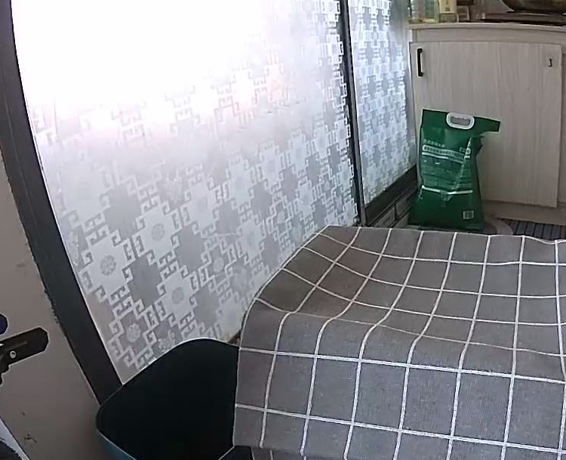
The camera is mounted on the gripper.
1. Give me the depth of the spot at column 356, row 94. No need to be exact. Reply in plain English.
Measured from the camera, the spot at column 356, row 94 is 1.25 m away.
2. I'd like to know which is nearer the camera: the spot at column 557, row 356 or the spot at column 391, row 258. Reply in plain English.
Between the spot at column 391, row 258 and the spot at column 557, row 356, the nearer to the camera turns out to be the spot at column 557, row 356.
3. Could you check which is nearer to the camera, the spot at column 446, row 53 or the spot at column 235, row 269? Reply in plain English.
From the camera's viewpoint, the closer of the spot at column 446, row 53 and the spot at column 235, row 269 is the spot at column 235, row 269.
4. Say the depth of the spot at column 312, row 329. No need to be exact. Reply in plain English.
In this image, the depth of the spot at column 312, row 329 is roughly 0.31 m.
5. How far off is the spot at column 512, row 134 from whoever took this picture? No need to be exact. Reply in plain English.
In camera coordinates, the spot at column 512, row 134 has a depth of 1.43 m.
